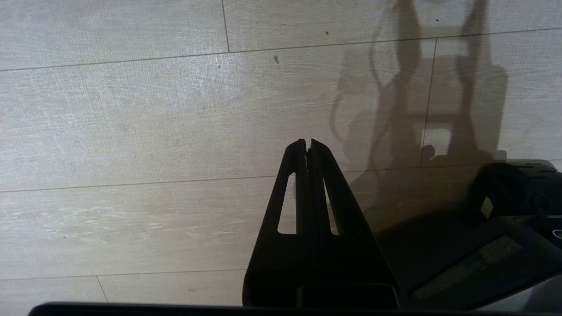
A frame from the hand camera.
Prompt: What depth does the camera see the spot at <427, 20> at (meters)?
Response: ~0.377 meters.

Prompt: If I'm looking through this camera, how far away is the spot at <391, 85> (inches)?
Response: ~16.2 inches.

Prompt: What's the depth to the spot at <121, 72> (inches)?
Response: ~16.1 inches.

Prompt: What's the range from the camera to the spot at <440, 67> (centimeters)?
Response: ~40.0 centimeters.

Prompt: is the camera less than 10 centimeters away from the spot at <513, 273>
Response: No.

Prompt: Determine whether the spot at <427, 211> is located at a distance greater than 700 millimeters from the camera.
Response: No.

